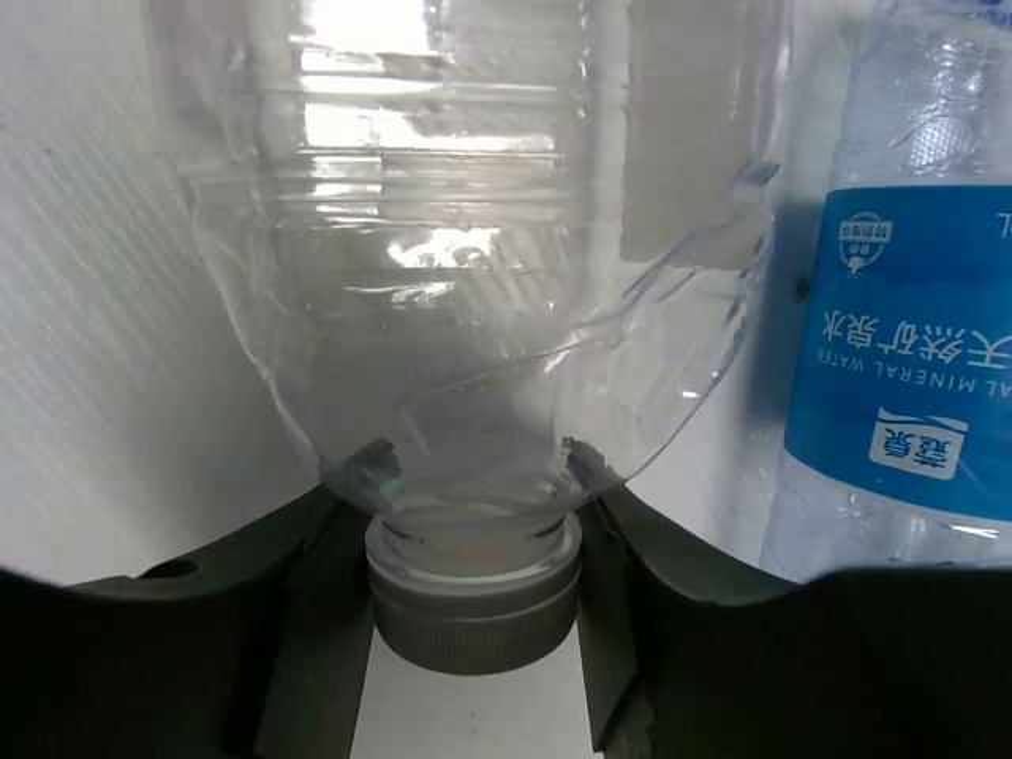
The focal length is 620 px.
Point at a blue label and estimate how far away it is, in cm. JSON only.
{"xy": [902, 402], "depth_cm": 12.7}
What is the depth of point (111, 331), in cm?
13.4
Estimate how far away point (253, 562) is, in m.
0.08
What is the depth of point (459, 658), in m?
0.10
